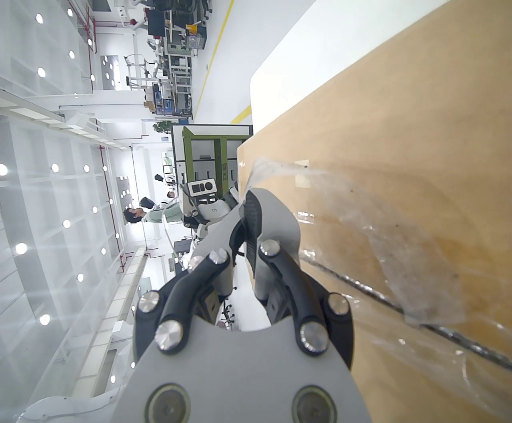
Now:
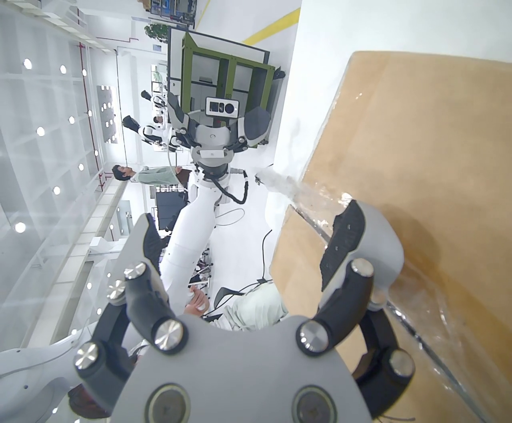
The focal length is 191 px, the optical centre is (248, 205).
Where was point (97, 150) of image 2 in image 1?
[118, 233]
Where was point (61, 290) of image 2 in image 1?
[84, 386]
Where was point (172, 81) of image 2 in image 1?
[178, 163]
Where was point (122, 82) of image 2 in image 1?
[138, 171]
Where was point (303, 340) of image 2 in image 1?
on the gripper
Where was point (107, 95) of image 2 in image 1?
[126, 184]
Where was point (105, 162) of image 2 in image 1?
[125, 242]
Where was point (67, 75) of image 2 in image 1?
[90, 172]
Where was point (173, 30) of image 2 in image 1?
[173, 126]
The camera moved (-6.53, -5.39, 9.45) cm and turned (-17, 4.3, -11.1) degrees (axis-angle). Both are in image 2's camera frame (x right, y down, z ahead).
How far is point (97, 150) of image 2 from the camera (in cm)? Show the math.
In image 1: (118, 233)
Lens distortion: small
Without the rotation = (118, 233) rotated by (17, -4.3, 11.1) degrees = (95, 147)
Disparity in y = 147 - 150 = -3 px, too small to triangulate
Depth by eye ≈ 598.2 cm
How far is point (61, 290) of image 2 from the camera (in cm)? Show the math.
In image 1: (84, 386)
Lens distortion: too large to triangulate
Depth by eye ≈ 430.1 cm
